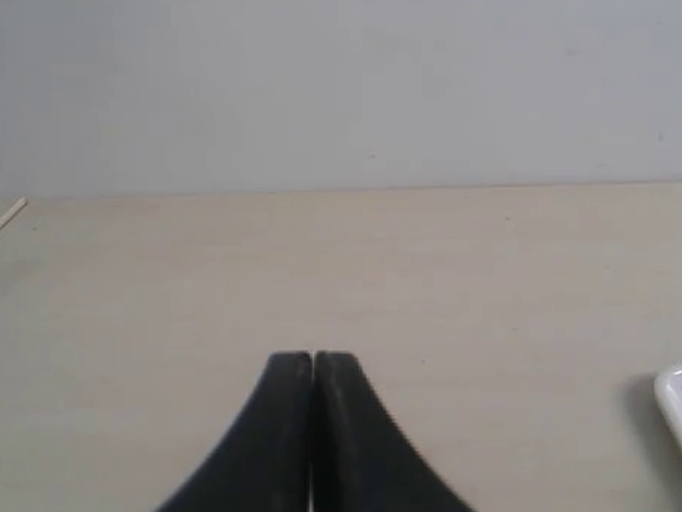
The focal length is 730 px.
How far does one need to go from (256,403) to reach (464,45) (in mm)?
561

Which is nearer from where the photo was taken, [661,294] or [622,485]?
[622,485]

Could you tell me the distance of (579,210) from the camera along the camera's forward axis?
635mm

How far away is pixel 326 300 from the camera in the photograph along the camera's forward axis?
535mm

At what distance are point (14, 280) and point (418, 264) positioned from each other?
1.054ft

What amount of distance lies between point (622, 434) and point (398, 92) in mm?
344

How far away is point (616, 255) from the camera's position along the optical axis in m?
0.569

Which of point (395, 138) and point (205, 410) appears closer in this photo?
point (205, 410)

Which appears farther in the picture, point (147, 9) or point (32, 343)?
point (147, 9)

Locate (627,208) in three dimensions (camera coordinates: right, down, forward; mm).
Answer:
(241, -40, 633)

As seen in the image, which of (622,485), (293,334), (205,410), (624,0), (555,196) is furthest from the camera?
(555,196)

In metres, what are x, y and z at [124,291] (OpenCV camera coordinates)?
(-0.165, 0.027, 0.559)

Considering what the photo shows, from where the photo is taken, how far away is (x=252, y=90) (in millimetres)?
641

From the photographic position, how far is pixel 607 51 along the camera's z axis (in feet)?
2.001

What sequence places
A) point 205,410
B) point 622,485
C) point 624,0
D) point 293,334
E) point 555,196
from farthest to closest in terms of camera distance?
point 555,196 → point 624,0 → point 293,334 → point 205,410 → point 622,485

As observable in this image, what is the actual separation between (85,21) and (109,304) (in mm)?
249

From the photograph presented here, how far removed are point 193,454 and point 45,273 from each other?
0.260m

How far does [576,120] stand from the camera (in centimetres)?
64.7

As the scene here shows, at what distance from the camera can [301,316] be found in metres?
0.518

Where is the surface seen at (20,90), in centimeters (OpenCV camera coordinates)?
(-29.0, -14.9, 65.1)

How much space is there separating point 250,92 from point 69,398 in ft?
1.019

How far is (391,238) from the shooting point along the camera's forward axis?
0.609m

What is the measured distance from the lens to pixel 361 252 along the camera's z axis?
59.2cm
